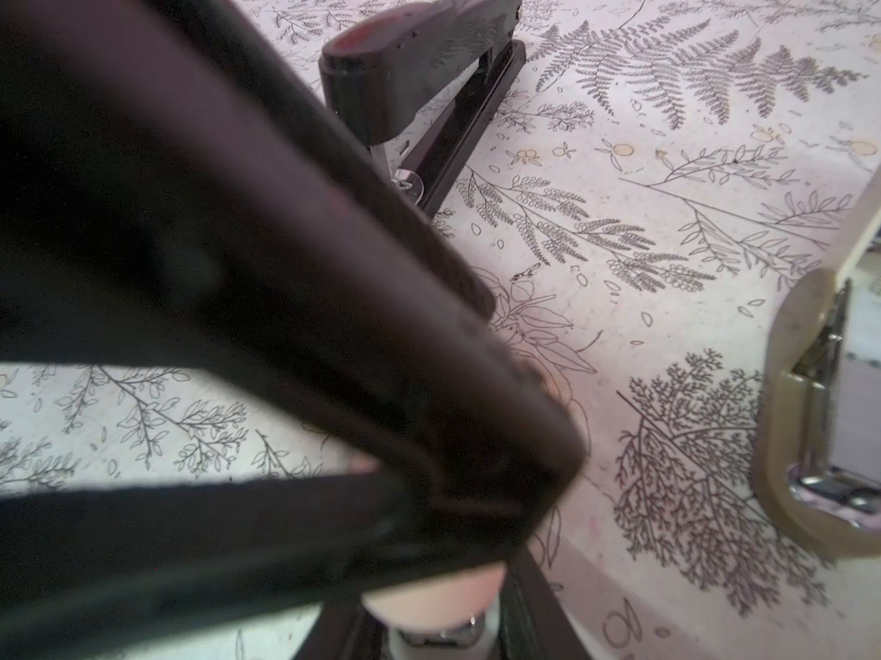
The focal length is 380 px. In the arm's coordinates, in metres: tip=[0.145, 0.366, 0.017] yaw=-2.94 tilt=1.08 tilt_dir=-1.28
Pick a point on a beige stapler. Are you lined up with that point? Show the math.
Beige stapler: at (871, 330)
Going straight down, the gripper lands at: (436, 549)
Error right in the image ≈ 0.109 m
Error up in the image ≈ 0.041 m
Image right, in the arm's axes = (cos(yaw), sin(yaw)) = (cos(-2.94), sin(-2.94)) = (-0.980, -0.200)
Image up, in the arm's axes = (-sin(yaw), cos(yaw)) = (0.200, -0.980)
Move = error right × image right + error up × image up = 0.109 × (-0.980, -0.200) + 0.041 × (0.200, -0.980) = (-0.099, -0.062) m
New position = tip + move = (0.145, 0.366) + (-0.099, -0.062) = (0.046, 0.304) m
Distance to move = √((-0.099)² + (-0.062)²) = 0.117 m
Lined up (within 0.02 m)? 0.117 ≥ 0.02, so no
